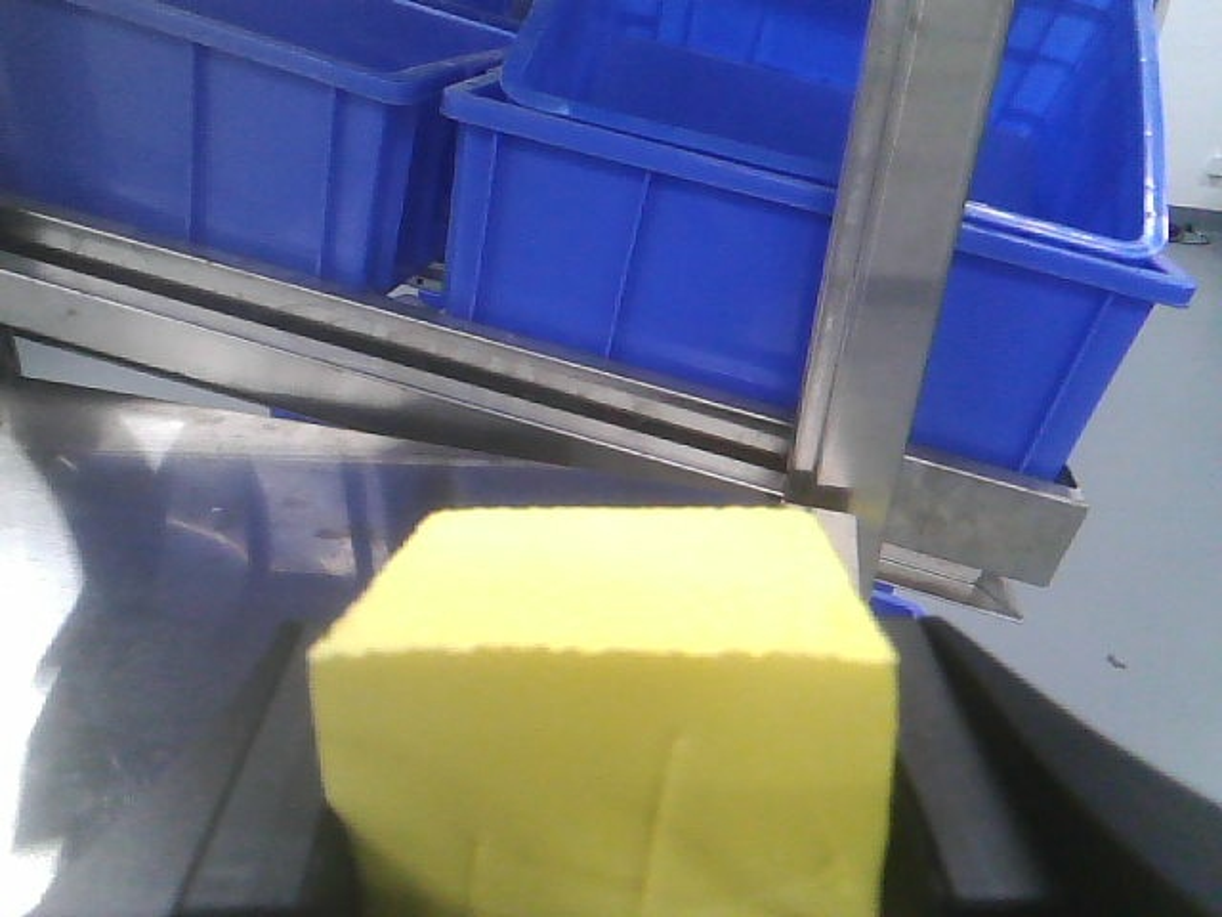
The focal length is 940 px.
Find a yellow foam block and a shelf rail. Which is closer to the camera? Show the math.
Yellow foam block: at (611, 705), depth ≈ 7.8 cm
Shelf rail: at (478, 392), depth ≈ 63.1 cm
Compare the depths: 7.8 < 63.1
Closer: yellow foam block
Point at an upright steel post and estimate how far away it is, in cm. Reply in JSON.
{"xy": [900, 247], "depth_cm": 52.4}
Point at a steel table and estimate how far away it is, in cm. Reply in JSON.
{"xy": [172, 553], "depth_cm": 47.6}
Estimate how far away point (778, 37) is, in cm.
85.9
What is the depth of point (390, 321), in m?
0.644
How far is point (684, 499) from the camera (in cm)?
57.9
